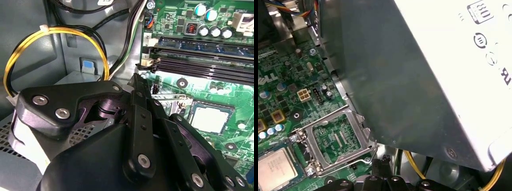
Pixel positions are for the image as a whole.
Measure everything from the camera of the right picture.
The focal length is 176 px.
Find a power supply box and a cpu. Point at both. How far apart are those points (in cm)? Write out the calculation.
Power supply box: at (450, 54), depth ≈ 6.3 cm
Cpu: at (272, 170), depth ≈ 15.9 cm
Difference in the image plane ≈ 14.5 cm
Depth difference = 15.9 − 6.3 = 9.6 cm
Distance = √(difference in the image plane² + depth difference²) = √(14.5² + 9.6²) = 17.4 cm
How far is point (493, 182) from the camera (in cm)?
14.3
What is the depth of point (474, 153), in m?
0.060
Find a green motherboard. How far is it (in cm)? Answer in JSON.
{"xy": [269, 99], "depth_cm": 17.4}
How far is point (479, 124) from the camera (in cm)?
6.1
